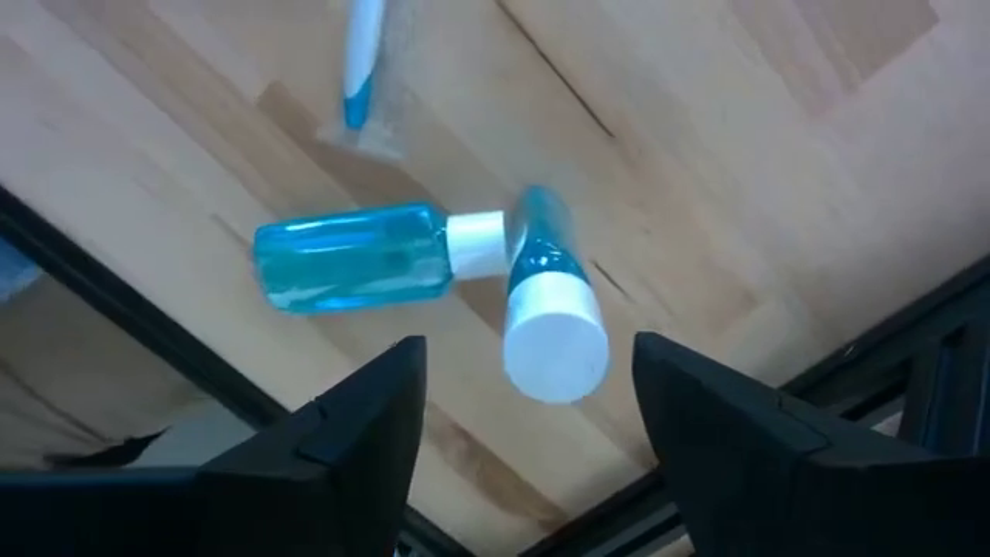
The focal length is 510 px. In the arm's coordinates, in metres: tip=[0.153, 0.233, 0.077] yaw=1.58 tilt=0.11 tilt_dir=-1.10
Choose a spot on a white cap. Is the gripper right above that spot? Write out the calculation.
White cap: at (554, 348)
Where the gripper would land: (541, 348)
Error right in the image ≈ 0.003 m
Error up in the image ≈ 0.000 m
Image right, in the arm's axes = (cos(yaw), sin(yaw)) = (cos(1.58), sin(1.58)) = (-0.009, 1.000)
Image up, in the arm's axes = (-sin(yaw), cos(yaw)) = (-1.000, -0.009)
Move = error right × image right + error up × image up = 0.003 × (-0.009, 1.000) + 0.000 × (-1.000, -0.009) = (0.000, 0.003) m
Target = tip + move = (0.153, 0.233) + (0.000, 0.003) = (0.153, 0.236) m
Distance to move = √(0.000² + 0.003²) = 0.003 m
Lined up (within 0.02 m)? 0.003 < 0.02, so yes
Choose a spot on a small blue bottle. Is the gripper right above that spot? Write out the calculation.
Small blue bottle: at (359, 260)
Where the gripper would land: (541, 348)
Error right in the image ≈ -0.067 m
Error up in the image ≈ -0.008 m (measured in the arm's xy plane; from this camera angle, the point appears above the landing spot)
Image right, in the arm's axes = (cos(yaw), sin(yaw)) = (cos(1.58), sin(1.58)) = (-0.009, 1.000)
Image up, in the arm's axes = (-sin(yaw), cos(yaw)) = (-1.000, -0.009)
Move = error right × image right + error up × image up = -0.067 × (-0.009, 1.000) + (-0.008) × (-1.000, -0.009) = (0.009, -0.067) m
Target = tip + move = (0.153, 0.233) + (0.009, -0.067) = (0.162, 0.166) m
Distance to move = √(0.009² + (-0.067)²) = 0.068 m
Lined up (within 0.02 m)? 0.068 ≥ 0.02, so no
